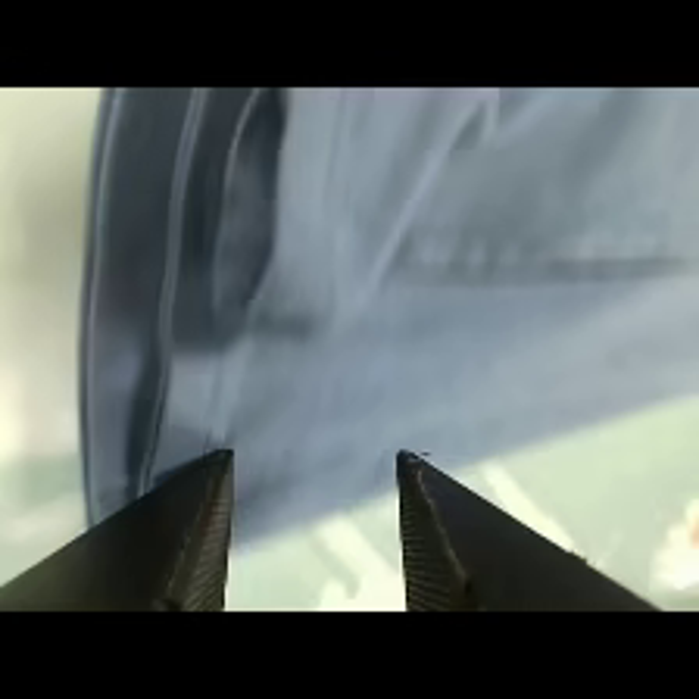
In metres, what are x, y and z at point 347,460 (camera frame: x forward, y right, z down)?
(0.228, 0.007, 0.030)

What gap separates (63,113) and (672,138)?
0.196m

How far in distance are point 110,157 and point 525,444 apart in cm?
20.2

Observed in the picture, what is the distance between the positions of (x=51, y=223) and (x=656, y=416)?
298 millimetres

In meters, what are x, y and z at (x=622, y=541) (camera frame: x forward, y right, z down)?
(0.405, 0.161, 0.097)

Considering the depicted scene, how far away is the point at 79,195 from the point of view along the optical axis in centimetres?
14.0

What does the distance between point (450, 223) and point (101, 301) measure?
97 mm

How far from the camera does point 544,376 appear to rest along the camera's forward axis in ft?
0.889

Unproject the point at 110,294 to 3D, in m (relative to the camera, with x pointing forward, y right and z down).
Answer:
(0.154, -0.044, -0.014)

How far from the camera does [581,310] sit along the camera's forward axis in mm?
264

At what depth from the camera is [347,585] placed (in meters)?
0.262

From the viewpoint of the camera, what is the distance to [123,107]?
5.39 inches

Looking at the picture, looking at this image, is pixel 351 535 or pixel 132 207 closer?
pixel 132 207

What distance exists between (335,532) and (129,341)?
0.110 m

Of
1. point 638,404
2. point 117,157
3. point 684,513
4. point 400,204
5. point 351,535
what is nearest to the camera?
point 117,157

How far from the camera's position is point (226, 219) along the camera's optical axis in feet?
0.530

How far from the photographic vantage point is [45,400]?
15.7 cm

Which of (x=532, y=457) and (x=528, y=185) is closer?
(x=528, y=185)

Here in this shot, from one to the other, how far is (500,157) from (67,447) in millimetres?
133

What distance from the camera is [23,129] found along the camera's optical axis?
0.420ft

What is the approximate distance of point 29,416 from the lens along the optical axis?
0.157 m

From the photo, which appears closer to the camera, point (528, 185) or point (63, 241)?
point (63, 241)

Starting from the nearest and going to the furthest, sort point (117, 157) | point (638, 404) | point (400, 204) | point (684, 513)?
point (117, 157), point (400, 204), point (638, 404), point (684, 513)
